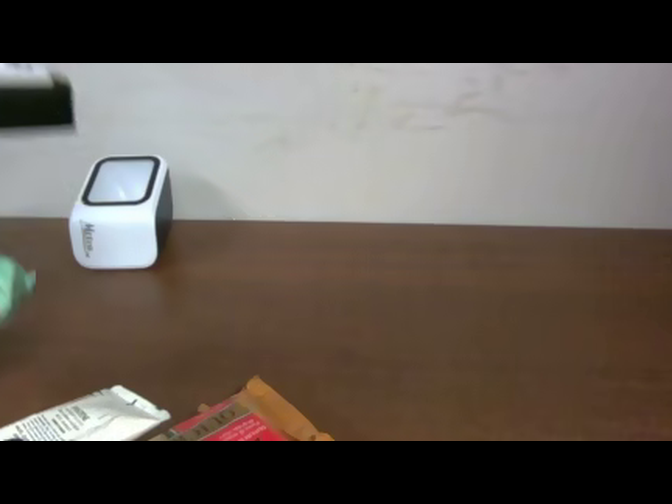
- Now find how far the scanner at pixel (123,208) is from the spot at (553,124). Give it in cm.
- 46.6 cm
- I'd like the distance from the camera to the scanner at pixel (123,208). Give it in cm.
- 49.9 cm
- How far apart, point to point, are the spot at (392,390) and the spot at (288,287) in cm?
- 16.5 cm
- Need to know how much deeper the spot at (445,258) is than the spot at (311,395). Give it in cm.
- 19.9 cm
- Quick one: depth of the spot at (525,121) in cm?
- 58.0 cm
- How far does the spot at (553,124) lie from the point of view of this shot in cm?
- 58.1 cm
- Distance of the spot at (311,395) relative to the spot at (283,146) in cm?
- 33.4 cm
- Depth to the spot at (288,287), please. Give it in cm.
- 48.6 cm
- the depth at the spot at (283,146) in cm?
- 59.6 cm
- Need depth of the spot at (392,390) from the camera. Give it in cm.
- 36.0 cm
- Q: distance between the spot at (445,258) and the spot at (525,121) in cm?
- 17.4 cm
